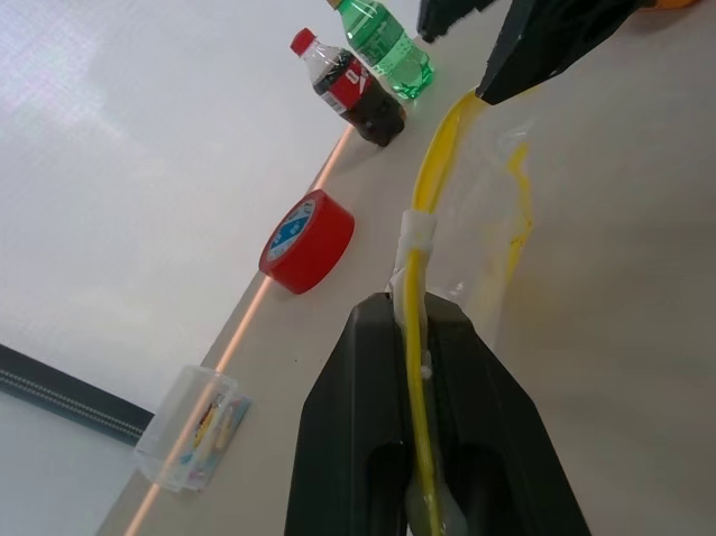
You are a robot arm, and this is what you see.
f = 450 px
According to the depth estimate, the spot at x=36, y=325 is 674 millimetres from the camera.
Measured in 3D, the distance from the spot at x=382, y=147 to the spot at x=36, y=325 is 595 millimetres.
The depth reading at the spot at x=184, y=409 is 410 millimetres.
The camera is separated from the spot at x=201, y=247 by 781 millimetres.
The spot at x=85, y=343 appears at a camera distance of 714 millimetres.
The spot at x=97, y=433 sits 712 millimetres from the camera.
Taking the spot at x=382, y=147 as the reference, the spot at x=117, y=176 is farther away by 155 millimetres.
